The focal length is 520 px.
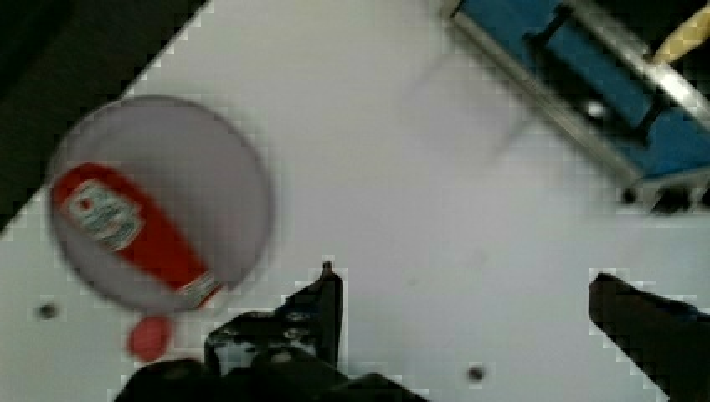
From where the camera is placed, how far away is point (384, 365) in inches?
20.04

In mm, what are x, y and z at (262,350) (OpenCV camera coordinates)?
(-21, 32, 105)

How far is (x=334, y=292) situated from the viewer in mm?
143

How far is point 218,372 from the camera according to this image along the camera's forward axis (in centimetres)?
10.3

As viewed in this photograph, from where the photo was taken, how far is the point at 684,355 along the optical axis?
0.121 meters

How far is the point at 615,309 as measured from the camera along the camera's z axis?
0.498 ft

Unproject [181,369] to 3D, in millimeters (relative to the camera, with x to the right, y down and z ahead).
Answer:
(-34, 32, 96)

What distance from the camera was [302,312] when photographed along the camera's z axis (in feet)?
0.412

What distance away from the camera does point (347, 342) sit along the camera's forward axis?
0.508 metres

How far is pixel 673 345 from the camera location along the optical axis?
125mm

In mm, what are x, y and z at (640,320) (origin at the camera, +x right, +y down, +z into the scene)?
(75, 34, 140)

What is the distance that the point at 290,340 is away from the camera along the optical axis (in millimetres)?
110
